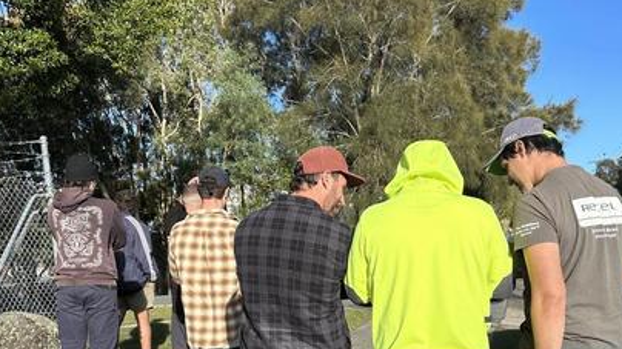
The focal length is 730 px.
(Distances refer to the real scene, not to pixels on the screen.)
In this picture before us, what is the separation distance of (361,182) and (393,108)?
24.7 m

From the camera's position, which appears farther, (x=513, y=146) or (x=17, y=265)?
(x=17, y=265)

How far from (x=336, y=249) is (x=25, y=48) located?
7761 mm

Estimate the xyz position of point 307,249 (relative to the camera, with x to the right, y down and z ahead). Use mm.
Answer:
(-16, 318, 3074)

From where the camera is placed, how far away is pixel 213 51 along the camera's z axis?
29.5 meters

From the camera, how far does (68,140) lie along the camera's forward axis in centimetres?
2424

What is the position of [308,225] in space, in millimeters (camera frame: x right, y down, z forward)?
(-9, 217, 3107)

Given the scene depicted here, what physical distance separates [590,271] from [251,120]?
81.9 feet

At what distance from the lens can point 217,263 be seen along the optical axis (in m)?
4.25

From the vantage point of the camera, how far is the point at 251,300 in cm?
319

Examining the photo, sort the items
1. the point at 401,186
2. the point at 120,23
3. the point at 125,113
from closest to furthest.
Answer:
the point at 401,186 → the point at 120,23 → the point at 125,113

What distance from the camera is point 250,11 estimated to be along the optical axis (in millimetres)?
32287

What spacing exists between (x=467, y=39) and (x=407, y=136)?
24.9ft

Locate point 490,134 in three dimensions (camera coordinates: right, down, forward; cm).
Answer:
(767, -170, 3132)

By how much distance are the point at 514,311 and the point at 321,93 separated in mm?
18878

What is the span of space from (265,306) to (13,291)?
6.23 meters

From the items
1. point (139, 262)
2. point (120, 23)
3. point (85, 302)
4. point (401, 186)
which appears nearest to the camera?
point (401, 186)

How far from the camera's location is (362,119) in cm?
2926

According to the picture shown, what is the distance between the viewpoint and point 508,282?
118 inches

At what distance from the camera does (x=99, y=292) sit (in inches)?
219

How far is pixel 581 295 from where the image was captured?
10.1ft

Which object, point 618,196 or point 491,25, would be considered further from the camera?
point 491,25

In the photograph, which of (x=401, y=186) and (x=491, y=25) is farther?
(x=491, y=25)
